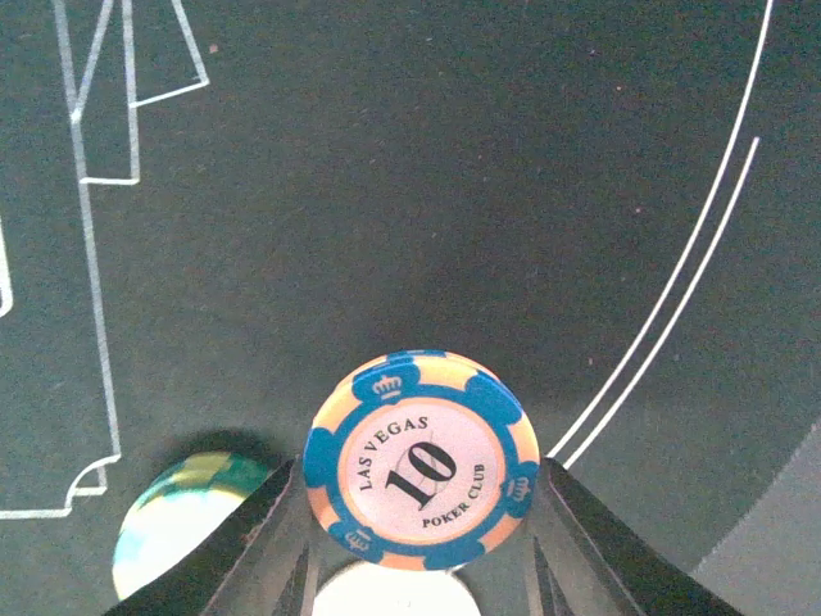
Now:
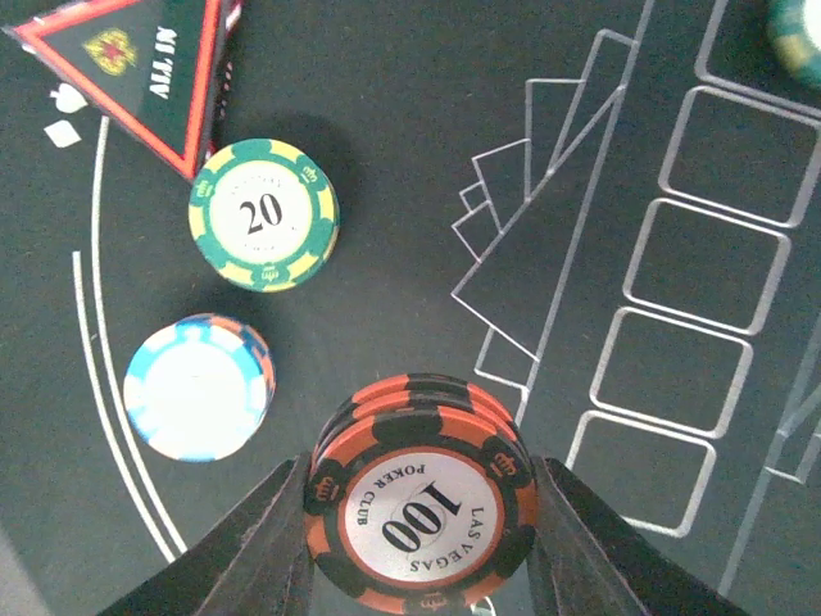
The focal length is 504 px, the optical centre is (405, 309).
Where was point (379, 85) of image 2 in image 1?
out of view
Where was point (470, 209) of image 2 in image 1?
out of view
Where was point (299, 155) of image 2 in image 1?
out of view
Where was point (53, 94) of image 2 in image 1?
out of view
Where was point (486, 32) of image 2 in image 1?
out of view
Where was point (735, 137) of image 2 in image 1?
out of view
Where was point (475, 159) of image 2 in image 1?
out of view
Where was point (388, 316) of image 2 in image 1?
out of view
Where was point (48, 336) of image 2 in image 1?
out of view
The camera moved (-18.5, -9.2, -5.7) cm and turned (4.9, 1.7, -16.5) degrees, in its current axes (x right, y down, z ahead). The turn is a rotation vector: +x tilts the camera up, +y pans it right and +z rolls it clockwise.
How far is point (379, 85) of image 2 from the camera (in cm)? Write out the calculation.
Same point in image 1: out of view, so can't triangulate
Depth by eye ≈ 15.0 cm
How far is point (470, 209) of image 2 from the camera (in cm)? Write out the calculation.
Same point in image 1: out of view, so can't triangulate
Depth by eye ≈ 15.5 cm
